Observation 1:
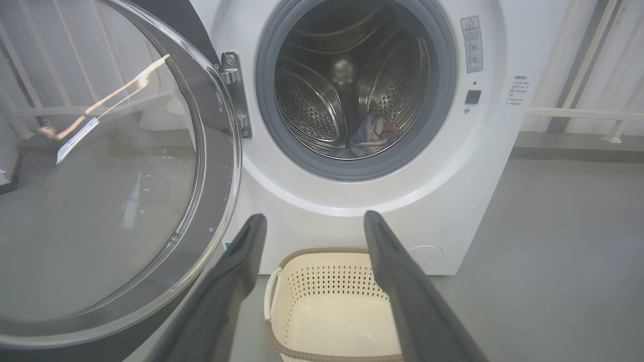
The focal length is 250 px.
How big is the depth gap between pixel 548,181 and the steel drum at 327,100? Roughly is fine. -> 0.33 metres
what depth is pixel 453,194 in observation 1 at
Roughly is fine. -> 0.48 metres
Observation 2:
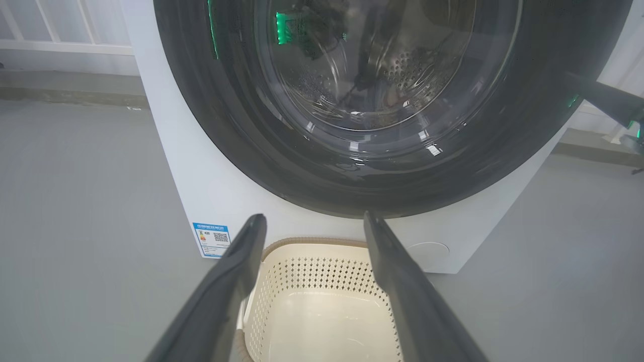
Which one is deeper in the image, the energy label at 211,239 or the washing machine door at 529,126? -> the energy label
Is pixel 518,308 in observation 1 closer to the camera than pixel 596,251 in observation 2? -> yes
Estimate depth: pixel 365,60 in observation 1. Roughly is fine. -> 0.64 metres
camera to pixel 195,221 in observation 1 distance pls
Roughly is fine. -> 0.31 metres
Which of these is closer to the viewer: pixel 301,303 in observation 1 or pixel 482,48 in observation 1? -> pixel 482,48 in observation 1
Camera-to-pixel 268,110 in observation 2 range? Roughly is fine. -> 0.32 metres
